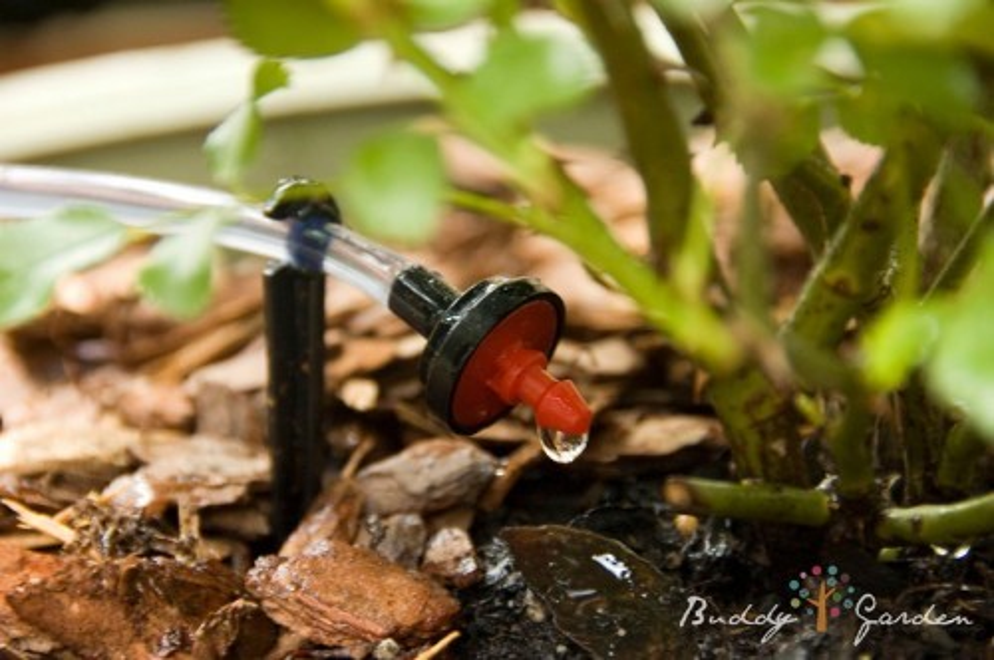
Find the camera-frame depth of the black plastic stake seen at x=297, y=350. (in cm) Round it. about 33 centimeters
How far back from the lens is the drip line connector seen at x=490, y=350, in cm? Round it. about 29 centimeters
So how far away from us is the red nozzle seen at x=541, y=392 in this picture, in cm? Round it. about 29 centimeters
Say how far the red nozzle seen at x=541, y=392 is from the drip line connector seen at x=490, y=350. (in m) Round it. about 0.01 meters
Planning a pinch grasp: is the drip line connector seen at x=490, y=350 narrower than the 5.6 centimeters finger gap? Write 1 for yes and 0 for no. 1
